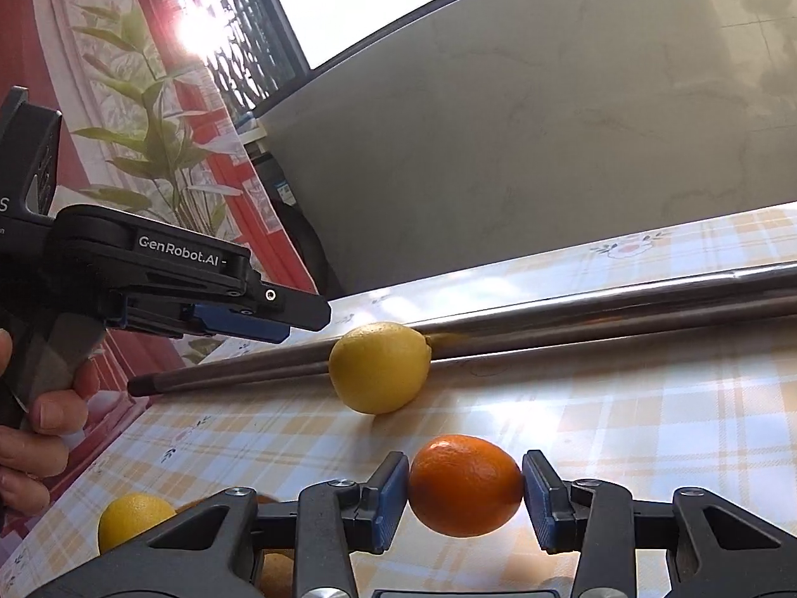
* **the yellow lemon at 379,363 width (real) (cm):** 6.1
* **camera depth of the yellow lemon at 379,363 (cm):** 26.9
